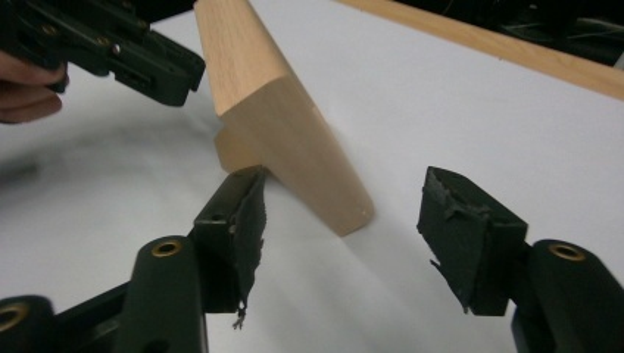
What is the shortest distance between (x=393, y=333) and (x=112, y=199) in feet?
0.708

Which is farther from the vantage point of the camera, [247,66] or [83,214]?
[83,214]

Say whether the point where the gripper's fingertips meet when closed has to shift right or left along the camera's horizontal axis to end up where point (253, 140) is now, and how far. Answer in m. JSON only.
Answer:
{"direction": "left", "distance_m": 0.032}

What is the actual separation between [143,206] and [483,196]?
22.6cm

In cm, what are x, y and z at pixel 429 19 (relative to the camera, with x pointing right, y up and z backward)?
(16.7, 22.2, -45.2)

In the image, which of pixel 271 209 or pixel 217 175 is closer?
pixel 271 209

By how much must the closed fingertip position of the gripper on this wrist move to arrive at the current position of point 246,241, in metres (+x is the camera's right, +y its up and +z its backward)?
(-0.025, -0.010, 0.034)

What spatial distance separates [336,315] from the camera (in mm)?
173

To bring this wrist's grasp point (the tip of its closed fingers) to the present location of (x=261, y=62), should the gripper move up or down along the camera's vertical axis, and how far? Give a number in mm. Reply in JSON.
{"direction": "up", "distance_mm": 50}

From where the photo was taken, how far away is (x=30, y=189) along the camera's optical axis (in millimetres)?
252

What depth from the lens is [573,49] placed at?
1.427 metres

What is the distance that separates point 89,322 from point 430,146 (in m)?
0.242

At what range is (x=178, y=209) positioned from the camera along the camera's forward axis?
0.228 metres

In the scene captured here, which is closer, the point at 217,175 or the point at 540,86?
the point at 217,175

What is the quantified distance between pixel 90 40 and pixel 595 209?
31.3 centimetres

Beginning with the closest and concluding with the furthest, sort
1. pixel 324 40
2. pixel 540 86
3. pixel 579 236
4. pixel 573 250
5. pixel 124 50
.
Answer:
pixel 573 250, pixel 124 50, pixel 579 236, pixel 540 86, pixel 324 40

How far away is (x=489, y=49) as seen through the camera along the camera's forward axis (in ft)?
1.272

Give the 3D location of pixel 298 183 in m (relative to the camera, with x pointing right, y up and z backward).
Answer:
(-0.006, -0.003, -0.154)

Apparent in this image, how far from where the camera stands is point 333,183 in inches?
6.43

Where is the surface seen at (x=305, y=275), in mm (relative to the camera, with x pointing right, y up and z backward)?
(-4, -59, -189)

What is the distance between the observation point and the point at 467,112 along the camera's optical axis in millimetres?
278

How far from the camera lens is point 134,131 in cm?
29.3

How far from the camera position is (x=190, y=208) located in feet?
0.749

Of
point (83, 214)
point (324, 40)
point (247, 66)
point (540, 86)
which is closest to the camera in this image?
point (247, 66)

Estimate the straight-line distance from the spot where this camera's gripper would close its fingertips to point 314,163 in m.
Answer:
0.039

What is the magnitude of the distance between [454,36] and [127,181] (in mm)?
416
